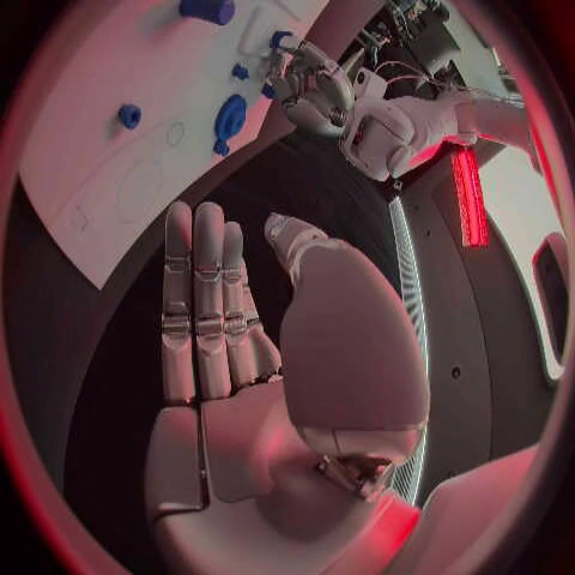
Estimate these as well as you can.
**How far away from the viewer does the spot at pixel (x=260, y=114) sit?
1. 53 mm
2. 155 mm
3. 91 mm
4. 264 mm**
4

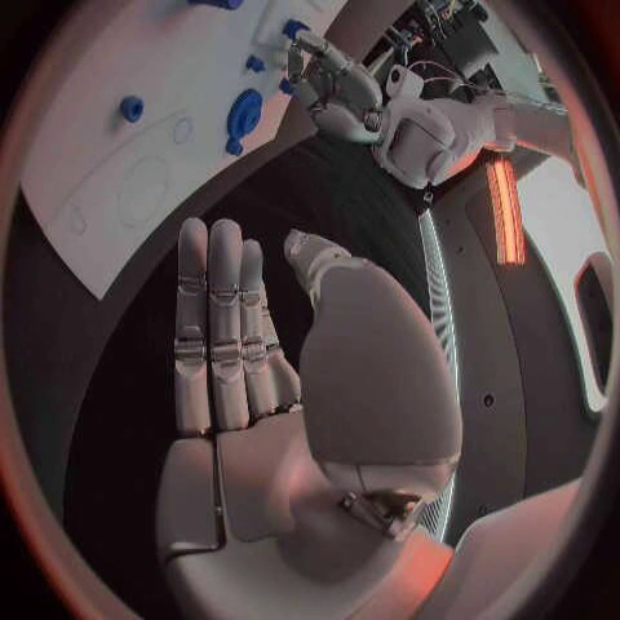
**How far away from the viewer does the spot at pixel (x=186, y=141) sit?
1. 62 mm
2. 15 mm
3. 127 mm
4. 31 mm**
3

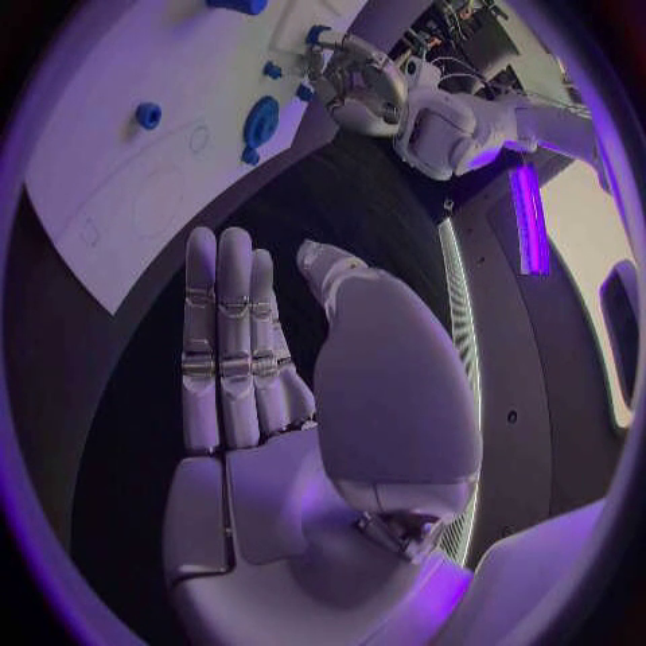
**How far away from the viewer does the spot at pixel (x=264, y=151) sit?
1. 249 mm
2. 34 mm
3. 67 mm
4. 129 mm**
1

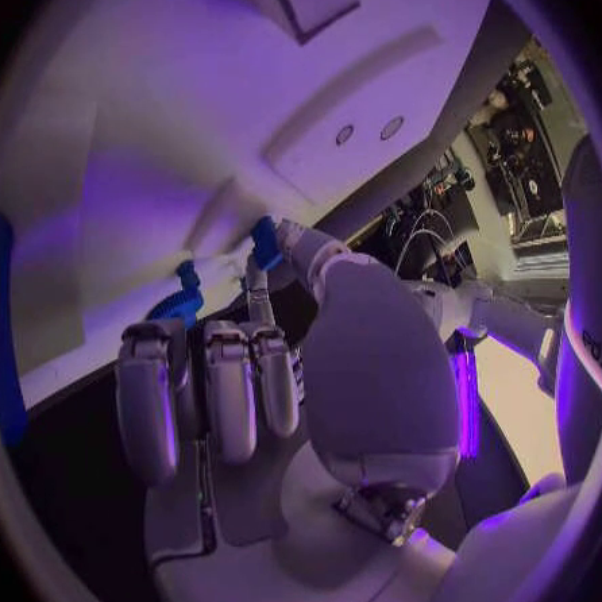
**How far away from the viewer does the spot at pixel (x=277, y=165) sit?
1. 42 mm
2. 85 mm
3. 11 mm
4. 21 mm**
2

